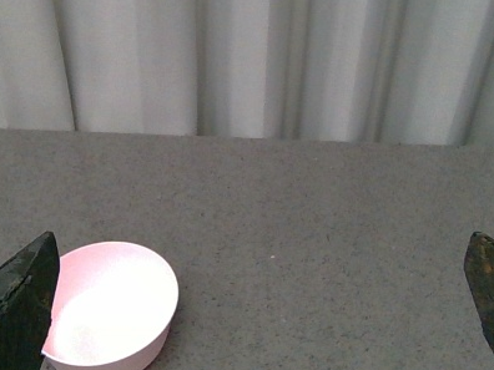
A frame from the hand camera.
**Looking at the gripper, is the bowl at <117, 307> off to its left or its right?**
left

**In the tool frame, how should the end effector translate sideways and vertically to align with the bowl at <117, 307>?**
93 mm left, 288 mm down

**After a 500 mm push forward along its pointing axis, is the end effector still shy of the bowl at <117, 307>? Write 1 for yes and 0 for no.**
0

